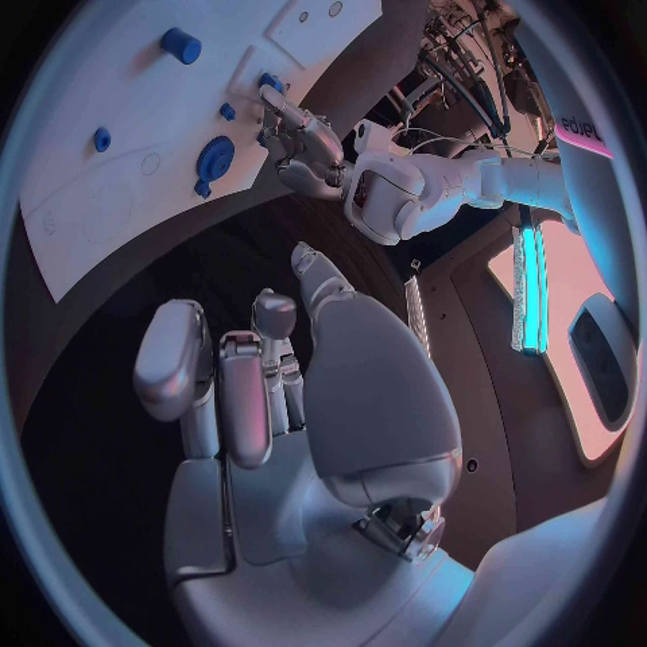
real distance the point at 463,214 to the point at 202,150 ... 3.28 metres
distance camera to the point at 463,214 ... 2.10 metres
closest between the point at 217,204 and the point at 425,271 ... The point at 217,204
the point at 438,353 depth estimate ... 1.64 metres
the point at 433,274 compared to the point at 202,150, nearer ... The point at 202,150
